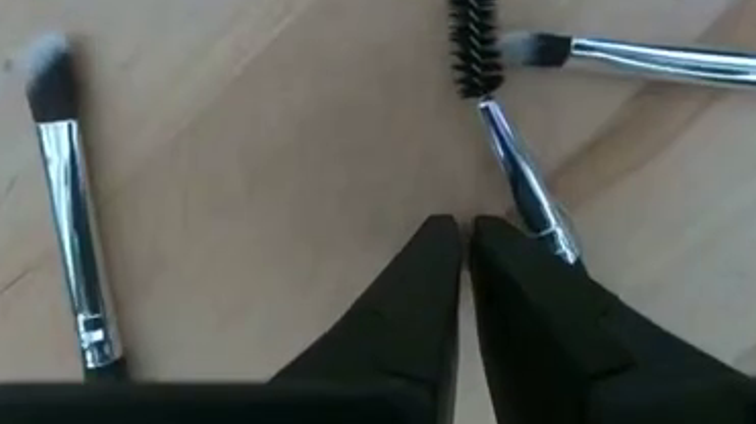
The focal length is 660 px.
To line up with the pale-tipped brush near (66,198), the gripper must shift left.
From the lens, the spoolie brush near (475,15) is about 102 mm away.
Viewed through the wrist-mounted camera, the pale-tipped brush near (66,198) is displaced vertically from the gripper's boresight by 7 mm up.
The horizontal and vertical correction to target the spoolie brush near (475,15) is 2 mm to the right and 36 mm up.
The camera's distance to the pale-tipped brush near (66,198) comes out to 106 mm.
